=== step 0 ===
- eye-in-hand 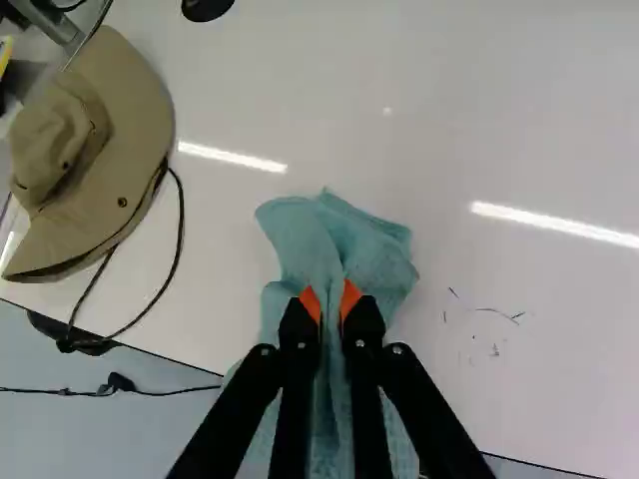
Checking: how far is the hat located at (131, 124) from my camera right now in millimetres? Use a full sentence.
The range from the camera to the hat located at (131, 124) is 301 millimetres.

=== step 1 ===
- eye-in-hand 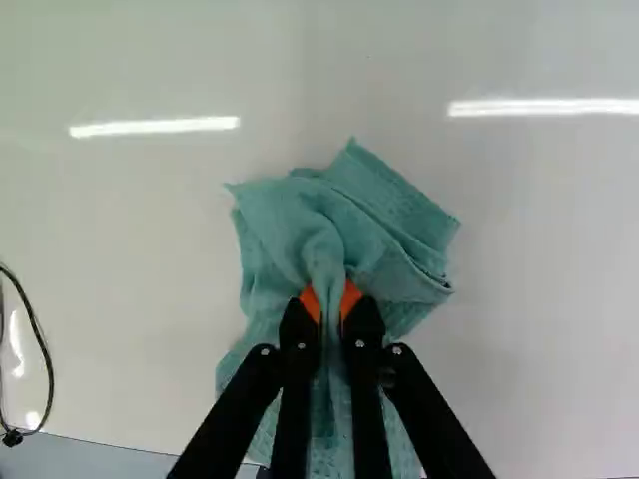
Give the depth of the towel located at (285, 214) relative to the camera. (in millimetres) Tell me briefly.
The depth at the towel located at (285, 214) is 180 millimetres.

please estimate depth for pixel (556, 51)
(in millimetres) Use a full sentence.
Seen from the camera, pixel (556, 51) lies at a depth of 172 millimetres.

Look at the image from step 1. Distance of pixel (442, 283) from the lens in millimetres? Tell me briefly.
Measured from the camera, pixel (442, 283) is 191 millimetres away.

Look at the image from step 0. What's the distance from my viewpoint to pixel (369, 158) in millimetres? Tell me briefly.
The range from the camera to pixel (369, 158) is 283 millimetres.

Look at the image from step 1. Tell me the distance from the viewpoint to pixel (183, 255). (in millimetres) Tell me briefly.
The depth of pixel (183, 255) is 226 millimetres.

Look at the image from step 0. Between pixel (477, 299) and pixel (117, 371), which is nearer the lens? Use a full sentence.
Of pixel (117, 371) and pixel (477, 299), the lower depth value goes to pixel (477, 299).

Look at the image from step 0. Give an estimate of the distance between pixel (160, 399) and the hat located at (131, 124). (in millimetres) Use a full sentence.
Measured point to point, pixel (160, 399) and the hat located at (131, 124) are 1213 millimetres apart.

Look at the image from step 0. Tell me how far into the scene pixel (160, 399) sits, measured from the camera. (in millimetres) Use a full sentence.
From where the picture was taken, pixel (160, 399) is about 1039 millimetres away.

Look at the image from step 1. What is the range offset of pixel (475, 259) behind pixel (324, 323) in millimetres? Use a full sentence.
Relative to the camera, pixel (475, 259) is deeper than pixel (324, 323) by 66 millimetres.

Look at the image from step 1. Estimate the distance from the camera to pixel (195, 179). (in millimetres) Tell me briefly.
The depth at pixel (195, 179) is 216 millimetres.

